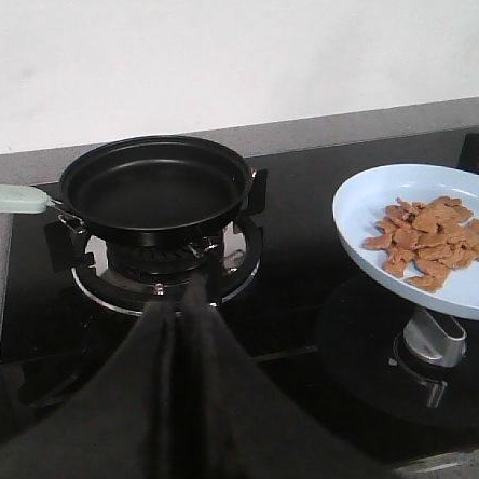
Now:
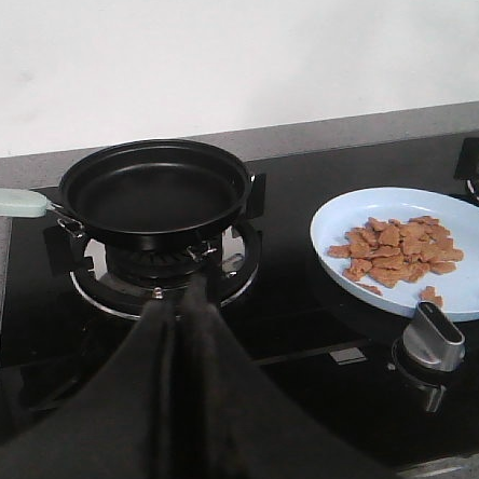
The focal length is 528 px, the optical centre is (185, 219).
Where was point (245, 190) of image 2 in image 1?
[246, 186]
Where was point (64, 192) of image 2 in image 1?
[64, 188]
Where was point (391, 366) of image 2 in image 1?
[392, 361]
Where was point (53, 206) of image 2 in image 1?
[53, 202]
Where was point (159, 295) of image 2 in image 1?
[160, 291]
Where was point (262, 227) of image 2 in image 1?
[263, 223]
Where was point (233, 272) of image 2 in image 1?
[234, 268]
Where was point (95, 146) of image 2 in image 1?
[96, 142]
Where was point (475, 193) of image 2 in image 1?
hidden
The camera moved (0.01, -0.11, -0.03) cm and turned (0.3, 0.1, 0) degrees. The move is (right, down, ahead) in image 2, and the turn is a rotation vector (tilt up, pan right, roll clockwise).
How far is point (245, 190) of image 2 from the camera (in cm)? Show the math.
Match in image 1: (246, 186)
Lens distortion: small
Corrected for the turn = (246, 186) rotated by (-0.3, -0.1, 0) degrees = (245, 189)
Disparity in y = 189 - 190 = -1 px, too small to triangulate
Estimated depth: about 43.4 cm
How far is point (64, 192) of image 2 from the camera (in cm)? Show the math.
Match in image 1: (64, 188)
Lens distortion: small
Corrected for the turn = (64, 188) rotated by (-0.3, -0.1, 0) degrees = (63, 191)
Disparity in x = 63 - 64 = -1 px, too small to triangulate
Estimated depth: about 44.4 cm
